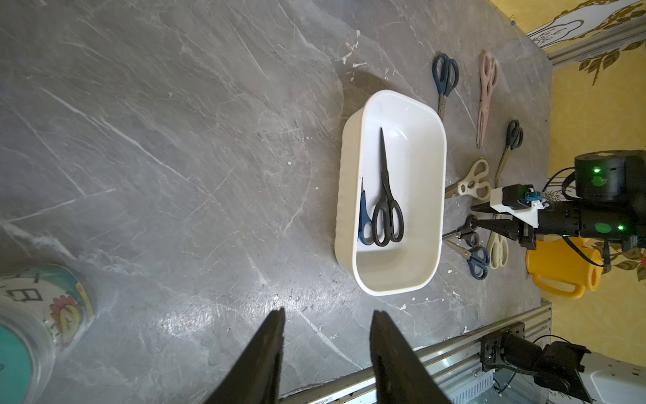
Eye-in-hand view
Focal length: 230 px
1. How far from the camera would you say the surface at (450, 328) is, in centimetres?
46.1 cm
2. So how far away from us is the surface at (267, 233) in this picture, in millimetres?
277 mm
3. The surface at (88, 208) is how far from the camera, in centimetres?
20.0 cm
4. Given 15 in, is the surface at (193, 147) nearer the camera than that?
Yes
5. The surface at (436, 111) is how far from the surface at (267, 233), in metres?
0.378 m
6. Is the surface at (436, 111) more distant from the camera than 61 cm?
No
